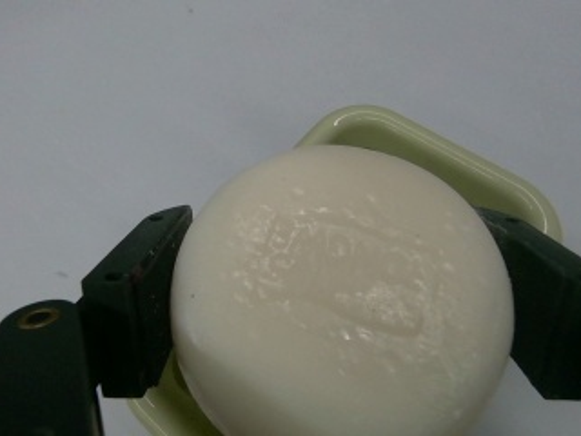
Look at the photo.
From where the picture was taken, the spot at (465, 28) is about 196 mm away.
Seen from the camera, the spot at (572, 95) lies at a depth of 173 mm.
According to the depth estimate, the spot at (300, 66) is 194 mm from the camera.
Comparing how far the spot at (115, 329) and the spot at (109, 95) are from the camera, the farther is the spot at (109, 95).
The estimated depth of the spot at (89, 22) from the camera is 222 mm.
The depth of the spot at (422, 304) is 66 mm.
